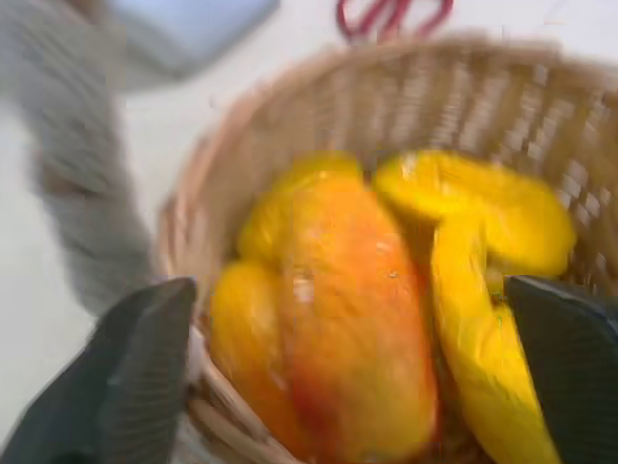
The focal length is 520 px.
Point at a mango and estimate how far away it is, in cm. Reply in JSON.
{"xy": [355, 335], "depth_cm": 15.7}
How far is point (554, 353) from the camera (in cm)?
8.4
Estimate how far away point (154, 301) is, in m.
0.08
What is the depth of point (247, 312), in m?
0.21
